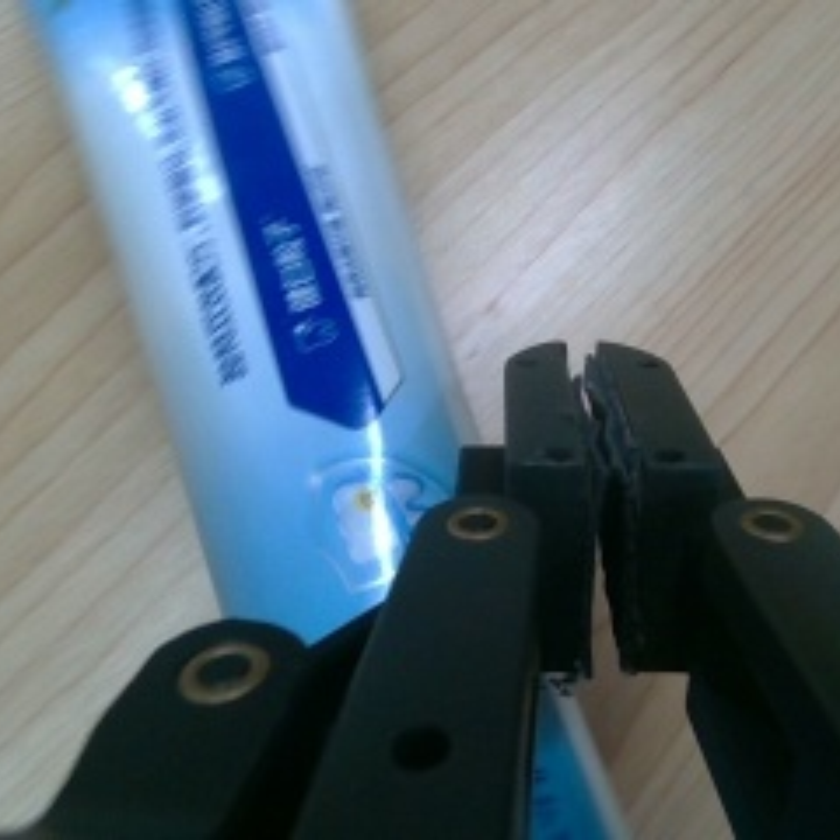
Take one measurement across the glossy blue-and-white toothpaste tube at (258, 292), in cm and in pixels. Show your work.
Actual size ≈ 4.0 cm
Endpoints: (140, 330), (413, 243)
Size in pixels = √((413 - 140)² + (330 - 243)²) = 287 px
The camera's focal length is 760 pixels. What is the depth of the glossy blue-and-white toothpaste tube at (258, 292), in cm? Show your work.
Depth = focal length · actual size / size in pixels = 760 · 4.0 / 287 = 10.6 cm
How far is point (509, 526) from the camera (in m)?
0.075
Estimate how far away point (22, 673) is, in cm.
10.9
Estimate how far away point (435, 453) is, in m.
0.092
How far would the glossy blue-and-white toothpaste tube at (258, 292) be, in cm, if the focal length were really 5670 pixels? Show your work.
Depth = focal length · actual size / size in pixels = 5670 · 4.0 / 287 = 79.0 cm
